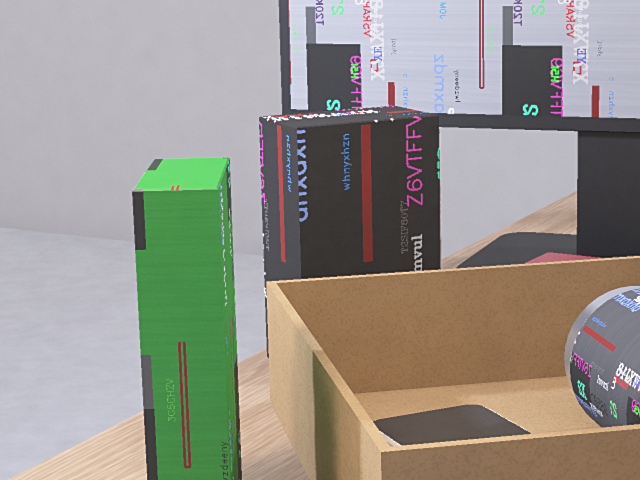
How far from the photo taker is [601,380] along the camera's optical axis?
2.493 feet

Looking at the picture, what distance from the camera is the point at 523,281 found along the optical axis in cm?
91.0

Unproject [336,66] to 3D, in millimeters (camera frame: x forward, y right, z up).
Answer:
(1266, 14, 147)

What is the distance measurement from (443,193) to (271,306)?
3172 mm

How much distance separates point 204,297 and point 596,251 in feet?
2.066

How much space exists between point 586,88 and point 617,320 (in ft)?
1.468

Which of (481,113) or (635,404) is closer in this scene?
(635,404)

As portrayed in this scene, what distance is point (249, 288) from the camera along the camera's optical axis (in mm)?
3972

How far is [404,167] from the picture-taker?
0.941 m

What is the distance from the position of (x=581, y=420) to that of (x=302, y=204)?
213mm

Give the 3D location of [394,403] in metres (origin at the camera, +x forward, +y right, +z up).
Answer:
(0.884, 0.044, -0.096)

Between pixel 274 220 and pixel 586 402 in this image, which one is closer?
pixel 586 402

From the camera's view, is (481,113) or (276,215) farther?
(481,113)

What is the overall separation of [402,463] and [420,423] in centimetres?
22.5

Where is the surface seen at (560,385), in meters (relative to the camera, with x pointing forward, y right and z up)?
(0.910, 0.146, -0.088)

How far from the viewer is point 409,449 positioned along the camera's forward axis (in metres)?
0.599

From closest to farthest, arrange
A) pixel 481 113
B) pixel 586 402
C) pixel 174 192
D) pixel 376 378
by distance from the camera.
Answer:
pixel 174 192 < pixel 586 402 < pixel 376 378 < pixel 481 113

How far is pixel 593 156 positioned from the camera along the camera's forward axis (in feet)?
3.957

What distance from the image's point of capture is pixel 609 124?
46.70 inches

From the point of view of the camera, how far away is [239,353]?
11.068 ft

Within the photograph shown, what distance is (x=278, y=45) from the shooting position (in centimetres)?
419.6

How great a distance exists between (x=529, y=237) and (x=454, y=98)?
15.0 centimetres

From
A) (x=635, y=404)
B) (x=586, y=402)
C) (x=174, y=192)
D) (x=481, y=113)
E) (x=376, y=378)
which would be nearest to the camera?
(x=174, y=192)
